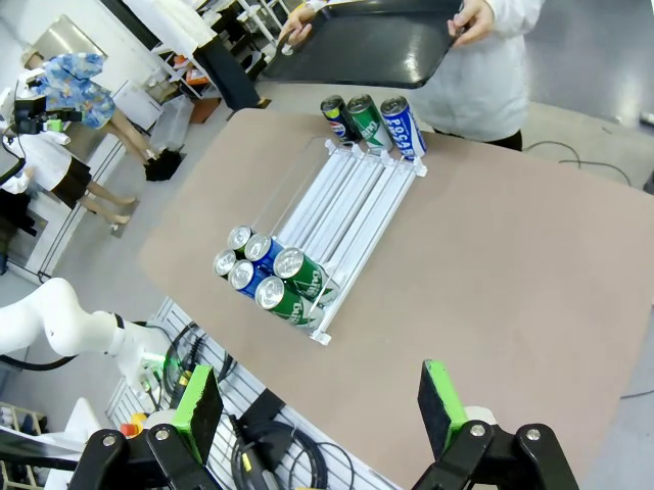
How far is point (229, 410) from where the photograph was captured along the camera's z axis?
2.750 feet

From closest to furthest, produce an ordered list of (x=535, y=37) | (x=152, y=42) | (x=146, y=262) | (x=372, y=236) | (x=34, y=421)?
(x=372, y=236) < (x=146, y=262) < (x=535, y=37) < (x=34, y=421) < (x=152, y=42)

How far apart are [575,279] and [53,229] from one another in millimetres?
4671

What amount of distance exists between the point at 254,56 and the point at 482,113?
2.757 meters

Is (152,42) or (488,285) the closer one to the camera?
(488,285)

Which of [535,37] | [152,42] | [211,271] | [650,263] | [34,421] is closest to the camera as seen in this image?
[650,263]

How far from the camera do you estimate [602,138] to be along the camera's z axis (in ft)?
4.554

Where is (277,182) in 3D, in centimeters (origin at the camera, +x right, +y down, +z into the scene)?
(-12.0, -17.3, 87.4)

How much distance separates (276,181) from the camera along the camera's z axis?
2.874ft

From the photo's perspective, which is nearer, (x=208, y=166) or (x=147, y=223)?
(x=208, y=166)

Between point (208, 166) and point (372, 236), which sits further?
point (208, 166)

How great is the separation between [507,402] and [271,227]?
58.7cm

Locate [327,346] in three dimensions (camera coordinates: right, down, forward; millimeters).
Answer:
(0, 158, 626)

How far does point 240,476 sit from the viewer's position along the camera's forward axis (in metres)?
0.720

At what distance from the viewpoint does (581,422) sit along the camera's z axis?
0.388 m

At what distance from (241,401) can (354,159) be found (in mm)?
615

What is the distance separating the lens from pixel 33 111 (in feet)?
1.887

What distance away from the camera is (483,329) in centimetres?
51.7

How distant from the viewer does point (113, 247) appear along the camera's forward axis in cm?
299.3

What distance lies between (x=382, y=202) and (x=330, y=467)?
21.03 inches

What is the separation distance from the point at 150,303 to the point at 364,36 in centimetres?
228.4

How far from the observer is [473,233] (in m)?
0.589

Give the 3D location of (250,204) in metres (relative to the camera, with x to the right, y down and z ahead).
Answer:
(-0.186, -0.121, 0.885)
